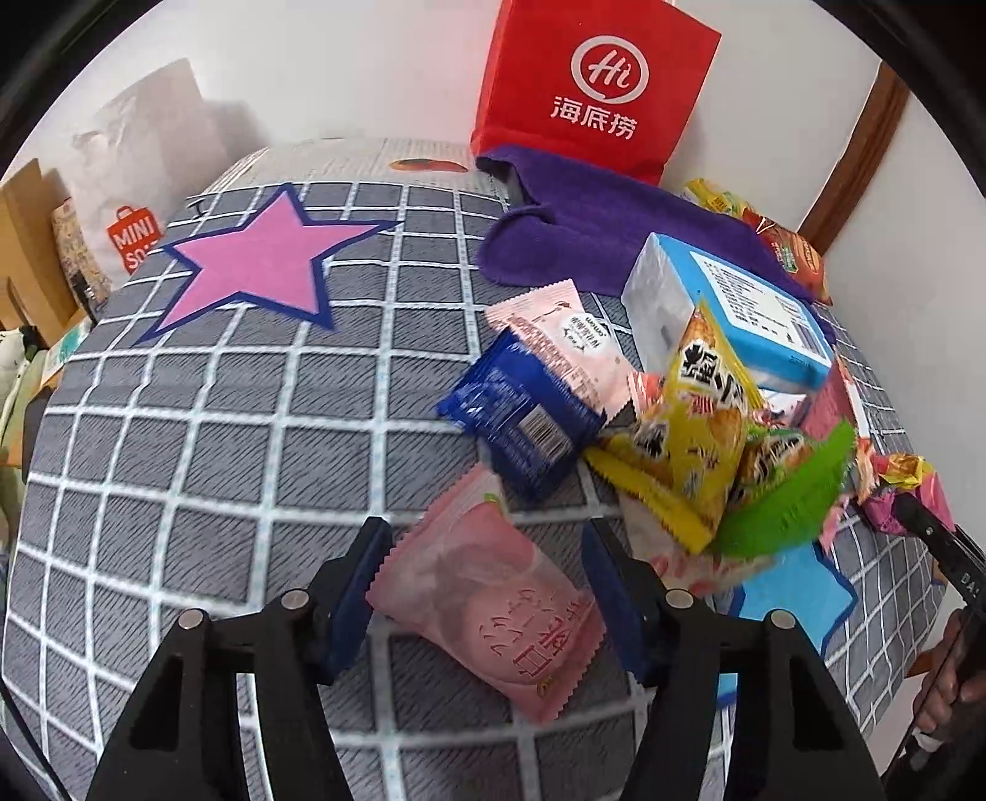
(1) When handing tools across in bottom-to-top image order, which of the pink sachet @ (480, 615) or the blue packet @ (535, 426) passes over first?
Solution: The pink sachet.
(2) Suppose the lens is sharp at the distance of the blue packet @ (535, 426). Is the pink sachet @ (480, 615) blurry from being in front of the focus or behind the focus?
Solution: In front of the focus.
